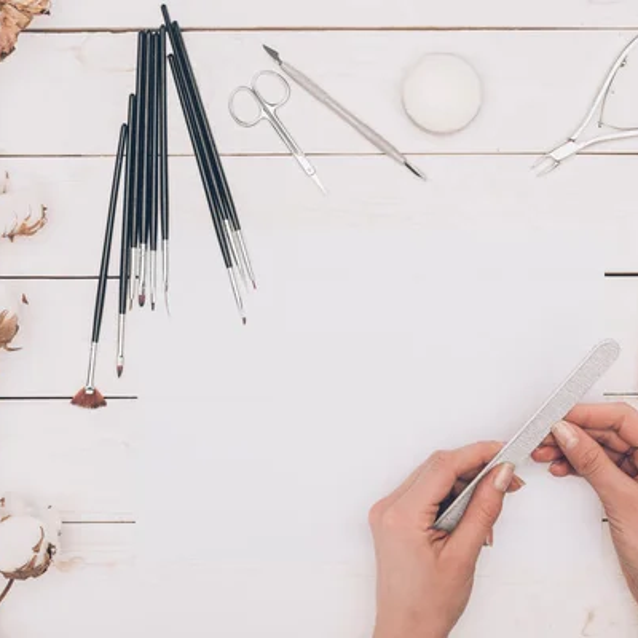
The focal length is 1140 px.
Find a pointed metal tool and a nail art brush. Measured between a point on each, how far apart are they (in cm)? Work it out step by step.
Pointed metal tool: pixel (342, 112), depth ≈ 71.5 cm
Nail art brush: pixel (107, 243), depth ≈ 71.8 cm
Difference in the image plane ≈ 16.9 cm
Depth difference = 71.8 − 71.5 = 0.3 cm
Total distance = √(difference in the image plane² + depth difference²) = √(16.9² + 0.3²) = 16.9 cm
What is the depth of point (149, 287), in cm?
73.0
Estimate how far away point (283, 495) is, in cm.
74.0
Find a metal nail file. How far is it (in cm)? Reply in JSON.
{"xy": [538, 425], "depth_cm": 69.1}
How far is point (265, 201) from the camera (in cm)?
72.7
